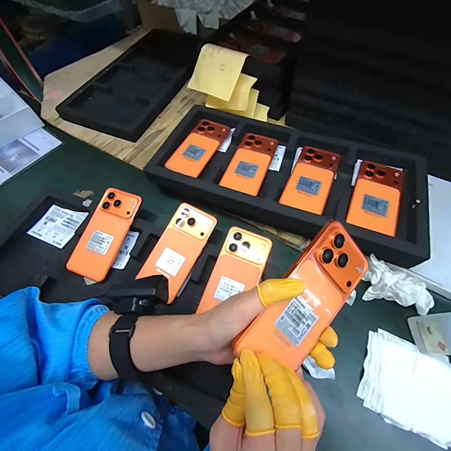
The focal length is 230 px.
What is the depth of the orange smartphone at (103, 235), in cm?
40.4
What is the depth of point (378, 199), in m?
0.388
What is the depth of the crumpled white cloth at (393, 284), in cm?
37.0
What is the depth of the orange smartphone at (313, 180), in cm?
42.0
